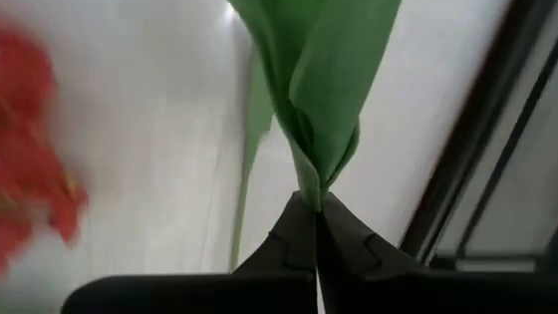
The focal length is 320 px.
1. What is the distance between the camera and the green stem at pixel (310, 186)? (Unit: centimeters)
Approximately 9.4 centimeters.
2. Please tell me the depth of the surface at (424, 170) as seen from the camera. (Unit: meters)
It's about 0.266 meters away.
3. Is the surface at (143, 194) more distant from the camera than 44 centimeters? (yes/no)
No.
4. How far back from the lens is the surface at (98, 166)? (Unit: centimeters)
Somewhere near 18.8 centimeters.
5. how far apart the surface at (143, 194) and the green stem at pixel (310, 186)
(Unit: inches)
Straight line: 5.7 inches.
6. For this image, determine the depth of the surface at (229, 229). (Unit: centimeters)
Close to 23.2 centimeters.
